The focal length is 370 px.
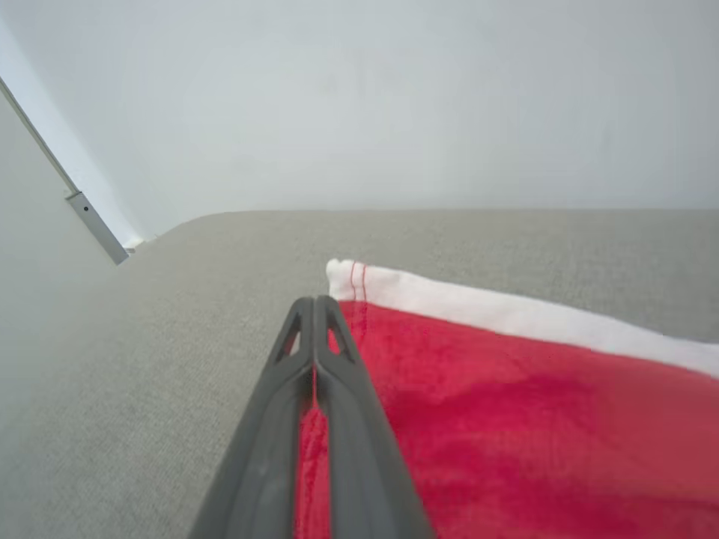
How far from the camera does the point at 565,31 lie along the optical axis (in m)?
0.386

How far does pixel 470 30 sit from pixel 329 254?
0.299m

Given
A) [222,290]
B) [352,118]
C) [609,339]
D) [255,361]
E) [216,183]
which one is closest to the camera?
[609,339]

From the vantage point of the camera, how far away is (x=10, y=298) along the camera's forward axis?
850 millimetres

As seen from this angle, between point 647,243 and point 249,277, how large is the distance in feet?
0.976

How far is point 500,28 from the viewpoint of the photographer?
408 mm

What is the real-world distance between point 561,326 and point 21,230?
1211 mm

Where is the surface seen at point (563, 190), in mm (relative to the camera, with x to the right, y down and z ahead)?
(245, -95, 471)

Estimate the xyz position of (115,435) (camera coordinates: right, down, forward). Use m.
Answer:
(-0.167, 0.114, 0.229)

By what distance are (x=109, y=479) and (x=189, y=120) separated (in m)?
0.673

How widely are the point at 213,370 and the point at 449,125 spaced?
41.0cm

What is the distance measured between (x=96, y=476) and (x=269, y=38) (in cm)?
56.2

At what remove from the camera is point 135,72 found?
694 millimetres

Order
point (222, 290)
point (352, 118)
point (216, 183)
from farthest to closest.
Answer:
point (216, 183) → point (352, 118) → point (222, 290)

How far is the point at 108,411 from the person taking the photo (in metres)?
0.250

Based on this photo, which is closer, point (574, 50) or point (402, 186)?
point (574, 50)

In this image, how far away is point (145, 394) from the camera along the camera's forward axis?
0.250 metres

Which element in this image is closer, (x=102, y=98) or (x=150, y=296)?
(x=150, y=296)

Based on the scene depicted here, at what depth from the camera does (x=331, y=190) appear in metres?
0.632

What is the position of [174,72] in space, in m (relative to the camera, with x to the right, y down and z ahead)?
(-0.331, -0.352, 0.649)

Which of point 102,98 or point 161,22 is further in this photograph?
point 102,98

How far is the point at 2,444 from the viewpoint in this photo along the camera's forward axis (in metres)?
0.262

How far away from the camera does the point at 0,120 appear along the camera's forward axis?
0.845 meters
